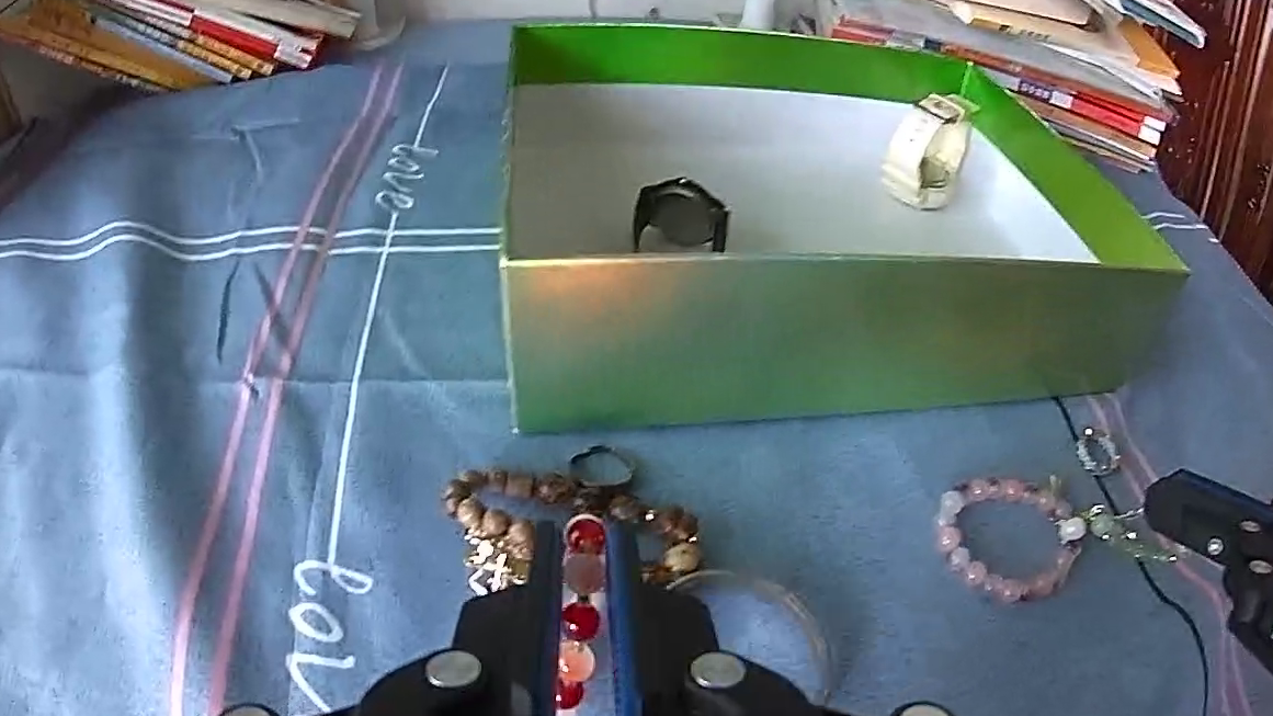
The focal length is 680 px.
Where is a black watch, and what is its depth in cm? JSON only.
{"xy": [679, 218], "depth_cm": 29.0}
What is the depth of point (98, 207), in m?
0.33
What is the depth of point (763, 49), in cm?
32.1
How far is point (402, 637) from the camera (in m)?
0.18
